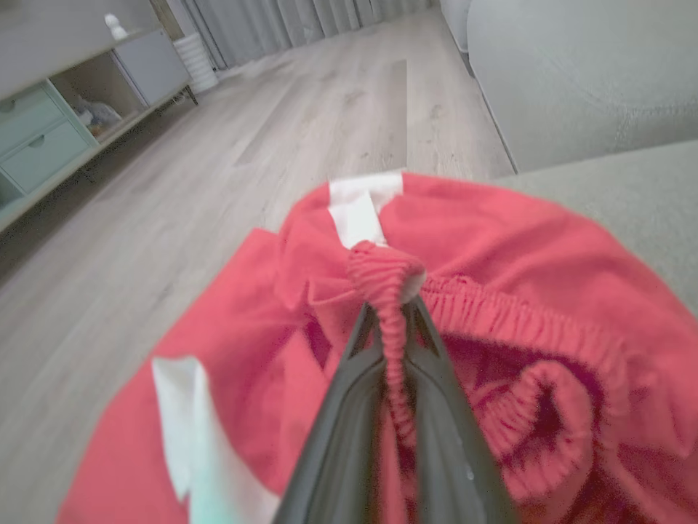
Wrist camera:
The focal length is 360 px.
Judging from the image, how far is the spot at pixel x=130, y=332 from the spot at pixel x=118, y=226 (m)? 0.69 meters
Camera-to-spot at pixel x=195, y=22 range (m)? 3.26 meters
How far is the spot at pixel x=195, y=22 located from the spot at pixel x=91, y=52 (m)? 1.67 meters
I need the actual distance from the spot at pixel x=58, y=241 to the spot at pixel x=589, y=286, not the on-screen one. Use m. 1.94 meters
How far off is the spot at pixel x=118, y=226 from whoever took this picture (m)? 1.48 meters
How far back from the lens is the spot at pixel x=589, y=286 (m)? 0.11 meters
